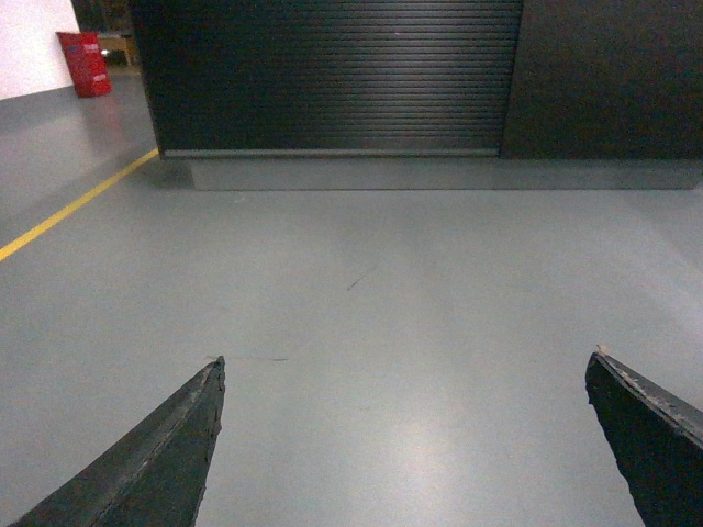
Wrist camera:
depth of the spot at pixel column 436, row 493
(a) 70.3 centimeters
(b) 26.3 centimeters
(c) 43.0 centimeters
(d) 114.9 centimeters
(a)
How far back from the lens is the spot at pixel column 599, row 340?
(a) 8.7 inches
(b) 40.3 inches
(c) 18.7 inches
(b)
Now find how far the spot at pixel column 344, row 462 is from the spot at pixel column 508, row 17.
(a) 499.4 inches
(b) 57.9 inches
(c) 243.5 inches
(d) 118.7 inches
(b)
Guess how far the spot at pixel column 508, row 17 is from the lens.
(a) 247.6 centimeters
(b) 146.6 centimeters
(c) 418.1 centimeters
(b)
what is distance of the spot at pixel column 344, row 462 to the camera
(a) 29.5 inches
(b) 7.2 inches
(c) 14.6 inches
(a)
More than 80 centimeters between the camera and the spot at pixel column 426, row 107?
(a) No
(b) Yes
(b)
